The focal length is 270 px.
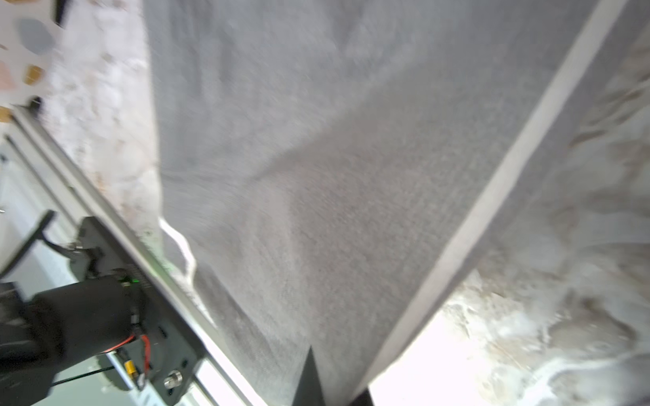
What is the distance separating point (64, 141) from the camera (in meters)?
0.329

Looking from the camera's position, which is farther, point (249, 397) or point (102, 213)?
point (102, 213)

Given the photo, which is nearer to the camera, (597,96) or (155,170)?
(597,96)

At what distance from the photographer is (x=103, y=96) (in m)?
0.293

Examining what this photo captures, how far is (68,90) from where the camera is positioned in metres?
0.321

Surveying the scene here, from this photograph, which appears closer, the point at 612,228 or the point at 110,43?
the point at 612,228

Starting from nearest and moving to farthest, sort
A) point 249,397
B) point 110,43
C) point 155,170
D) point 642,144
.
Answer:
1. point 642,144
2. point 249,397
3. point 155,170
4. point 110,43

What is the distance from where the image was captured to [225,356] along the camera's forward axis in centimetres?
23.6

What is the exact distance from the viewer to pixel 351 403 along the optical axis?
0.213 ft

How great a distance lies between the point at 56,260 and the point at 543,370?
0.471m

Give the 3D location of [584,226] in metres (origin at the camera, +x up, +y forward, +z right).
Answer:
(-0.012, 0.132, 0.134)

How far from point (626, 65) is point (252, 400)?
315 millimetres

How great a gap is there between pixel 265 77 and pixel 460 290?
16.9cm

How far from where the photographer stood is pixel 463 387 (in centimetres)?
15.8

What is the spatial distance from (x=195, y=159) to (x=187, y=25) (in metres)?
0.101

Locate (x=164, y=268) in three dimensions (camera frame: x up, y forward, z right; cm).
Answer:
(-6.0, 26.5, -15.6)

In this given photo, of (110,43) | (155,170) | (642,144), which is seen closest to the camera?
(642,144)

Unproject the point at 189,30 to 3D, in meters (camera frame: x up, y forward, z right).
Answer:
(0.130, 0.219, -0.108)

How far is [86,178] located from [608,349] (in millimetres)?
466

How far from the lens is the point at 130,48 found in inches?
10.69

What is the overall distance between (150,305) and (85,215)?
0.465ft

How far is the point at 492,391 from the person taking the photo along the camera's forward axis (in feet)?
0.498

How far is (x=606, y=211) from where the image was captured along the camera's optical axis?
12.9cm
